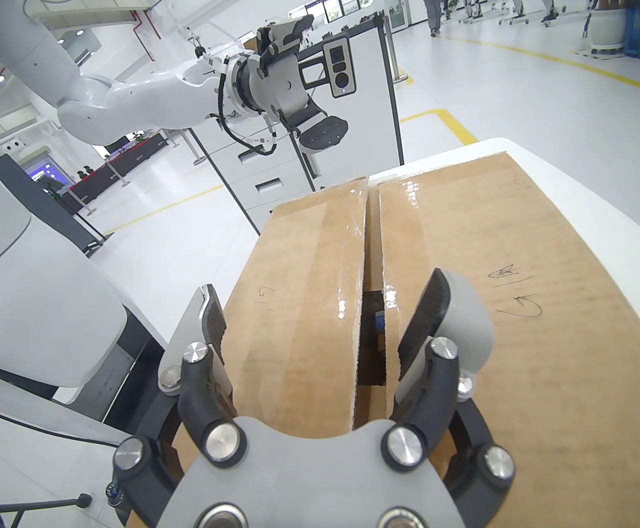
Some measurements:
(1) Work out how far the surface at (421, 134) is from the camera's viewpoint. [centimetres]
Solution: I'd estimate 185.1 cm.
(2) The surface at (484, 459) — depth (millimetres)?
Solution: About 61 mm from the camera.
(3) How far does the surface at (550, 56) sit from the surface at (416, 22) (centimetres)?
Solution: I'd say 334.1 cm.
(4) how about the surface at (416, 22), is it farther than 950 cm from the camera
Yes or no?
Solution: no
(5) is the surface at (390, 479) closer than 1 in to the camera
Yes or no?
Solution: no
